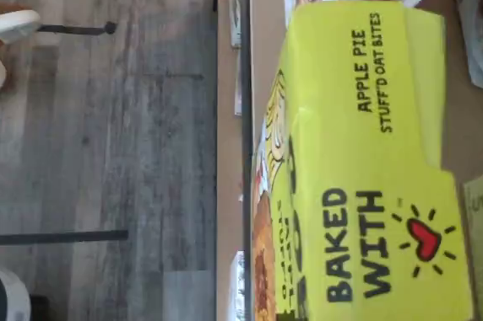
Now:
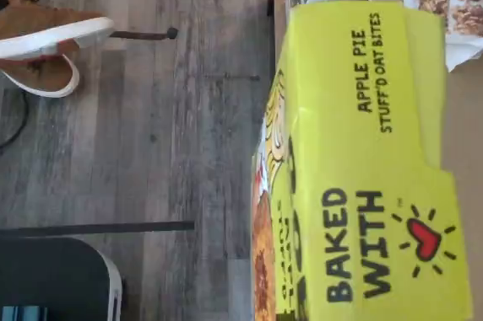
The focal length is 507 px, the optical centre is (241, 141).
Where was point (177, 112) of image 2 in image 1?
[113, 112]
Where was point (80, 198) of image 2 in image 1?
[4, 206]
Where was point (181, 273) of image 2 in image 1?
[113, 286]
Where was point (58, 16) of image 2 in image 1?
out of view
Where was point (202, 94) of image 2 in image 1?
[141, 93]
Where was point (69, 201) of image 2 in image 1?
out of view
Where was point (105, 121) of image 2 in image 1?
[35, 123]
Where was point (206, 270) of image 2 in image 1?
[139, 283]
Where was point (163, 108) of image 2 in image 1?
[98, 108]
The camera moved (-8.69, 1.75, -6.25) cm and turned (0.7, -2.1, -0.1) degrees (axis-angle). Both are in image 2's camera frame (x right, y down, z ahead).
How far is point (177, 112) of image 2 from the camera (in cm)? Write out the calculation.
Match in image 1: (113, 112)
Lens distortion: small
With the camera's turn undone = (113, 112) rotated by (-0.7, 2.1, 0.1) degrees = (133, 118)
Disparity in x = 133 - 177 = -44 px
Pixels from centre = 133 - 241 = -108 px
Depth = (focal length * move right - pixels from centre * move ahead) / disparity = (507 * (-8.69) - (-108) * (-6.25)) / (-44) = (-4405.83 - 675) / (-44) = -5080.83 / (-44) = 115.5 cm
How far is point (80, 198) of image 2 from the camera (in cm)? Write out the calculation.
Match in image 1: (4, 206)
Lens distortion: small
With the camera's turn undone = (4, 206) rotated by (-0.7, 2.1, 0.1) degrees = (26, 211)
Disparity in x = 26 - 80 = -54 px
Pixels from centre = 26 - 241 = -215 px
Depth = (focal length * move right - pixels from centre * move ahead) / disparity = (507 * (-8.69) - (-215) * (-6.25)) / (-54) = (-4405.83 - 1343.75) / (-54) = -5749.58 / (-54) = 106.5 cm
